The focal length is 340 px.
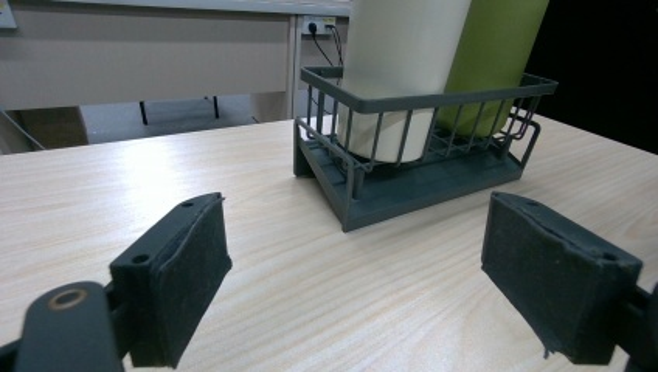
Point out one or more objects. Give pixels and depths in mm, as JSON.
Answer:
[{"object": "basket", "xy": [421, 101], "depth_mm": 234}]

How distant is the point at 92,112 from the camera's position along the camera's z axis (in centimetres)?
200.8

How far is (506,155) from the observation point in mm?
360

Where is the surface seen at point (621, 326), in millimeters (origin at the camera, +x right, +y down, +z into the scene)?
(57, 27, 65)

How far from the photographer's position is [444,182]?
31.3cm

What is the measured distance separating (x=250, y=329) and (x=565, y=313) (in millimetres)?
154

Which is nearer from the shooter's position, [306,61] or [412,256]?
[412,256]

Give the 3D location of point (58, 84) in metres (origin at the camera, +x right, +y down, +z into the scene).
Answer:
(-0.958, -0.361, 1.181)

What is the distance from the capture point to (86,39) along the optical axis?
115.7cm

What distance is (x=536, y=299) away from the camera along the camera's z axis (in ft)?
0.26

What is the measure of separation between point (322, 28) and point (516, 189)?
1.45m

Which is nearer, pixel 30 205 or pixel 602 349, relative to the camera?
pixel 602 349

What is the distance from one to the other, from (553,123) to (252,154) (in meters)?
0.52

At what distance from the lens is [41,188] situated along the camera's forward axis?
0.28 m

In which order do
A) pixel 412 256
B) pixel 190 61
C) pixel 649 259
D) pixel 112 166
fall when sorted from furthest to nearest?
pixel 190 61 > pixel 112 166 > pixel 649 259 > pixel 412 256

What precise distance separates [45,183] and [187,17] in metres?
1.22

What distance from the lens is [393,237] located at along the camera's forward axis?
26.4cm

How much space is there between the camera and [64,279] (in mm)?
200
